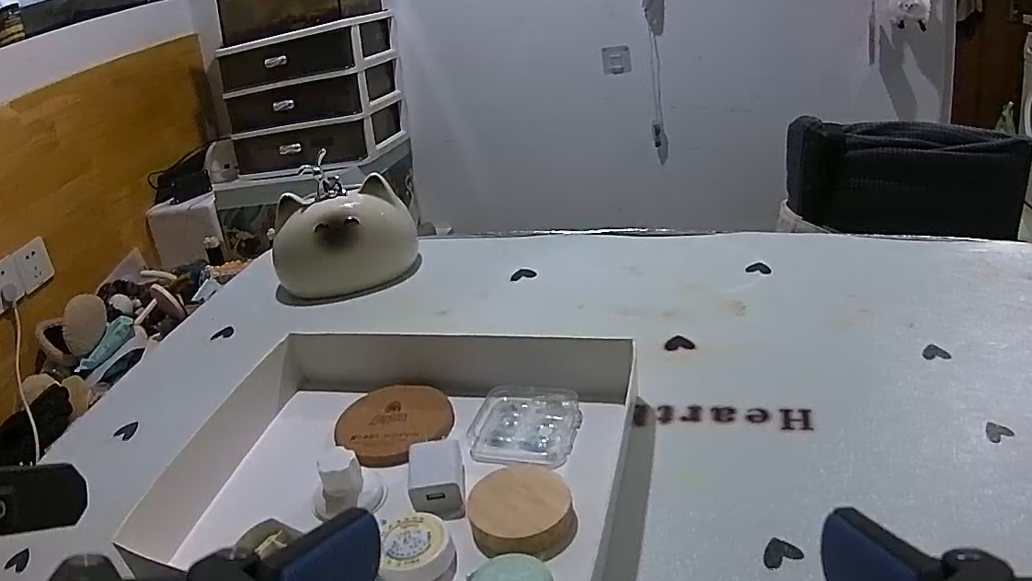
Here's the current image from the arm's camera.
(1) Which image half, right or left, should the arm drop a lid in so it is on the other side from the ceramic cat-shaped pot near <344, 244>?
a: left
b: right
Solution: b
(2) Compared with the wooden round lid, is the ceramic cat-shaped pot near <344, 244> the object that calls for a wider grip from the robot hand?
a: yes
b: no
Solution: a
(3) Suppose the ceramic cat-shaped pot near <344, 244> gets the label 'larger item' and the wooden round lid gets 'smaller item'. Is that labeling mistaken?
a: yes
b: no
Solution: b
